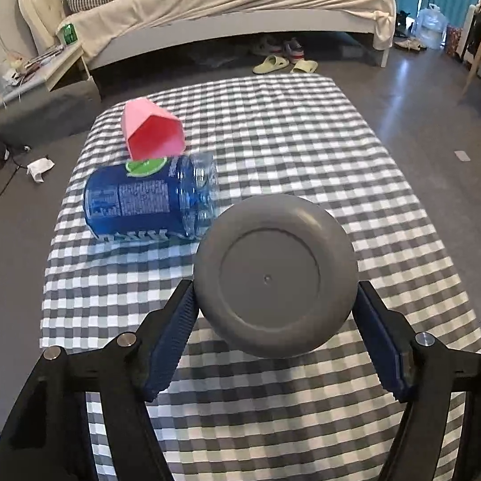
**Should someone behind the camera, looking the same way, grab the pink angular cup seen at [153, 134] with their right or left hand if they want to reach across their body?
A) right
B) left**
A)

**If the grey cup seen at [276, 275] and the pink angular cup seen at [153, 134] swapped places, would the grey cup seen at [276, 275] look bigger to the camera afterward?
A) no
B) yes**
A)

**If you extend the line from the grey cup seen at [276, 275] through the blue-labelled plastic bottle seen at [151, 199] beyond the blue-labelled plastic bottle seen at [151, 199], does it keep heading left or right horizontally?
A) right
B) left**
B)

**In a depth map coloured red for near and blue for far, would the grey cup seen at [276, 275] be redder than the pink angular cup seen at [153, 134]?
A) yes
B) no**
A)

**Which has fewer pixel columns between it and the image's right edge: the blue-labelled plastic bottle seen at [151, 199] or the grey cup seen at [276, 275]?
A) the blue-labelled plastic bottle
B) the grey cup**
B)

